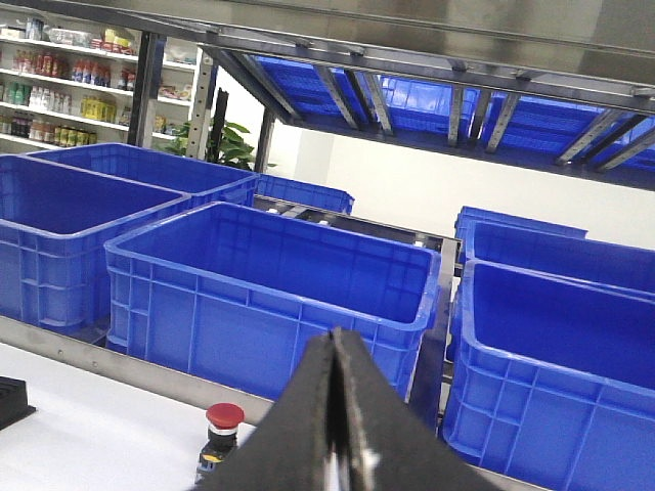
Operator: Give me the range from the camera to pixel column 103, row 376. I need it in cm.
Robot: About 69.0 centimetres from the camera.
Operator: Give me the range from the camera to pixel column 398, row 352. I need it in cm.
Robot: About 57.8 centimetres from the camera.
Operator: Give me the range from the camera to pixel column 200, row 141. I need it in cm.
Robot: About 188.8 centimetres from the camera.
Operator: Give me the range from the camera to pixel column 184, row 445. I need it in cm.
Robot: About 57.6 centimetres from the camera.
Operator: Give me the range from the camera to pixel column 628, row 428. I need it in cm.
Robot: About 52.4 centimetres from the camera.
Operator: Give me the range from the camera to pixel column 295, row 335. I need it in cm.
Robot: About 61.4 centimetres from the camera.
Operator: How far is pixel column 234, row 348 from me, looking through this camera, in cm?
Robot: The camera is 64.6 centimetres from pixel column 234, row 348.
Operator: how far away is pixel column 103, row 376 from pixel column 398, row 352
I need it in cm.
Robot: Around 40.5 centimetres, point to point.
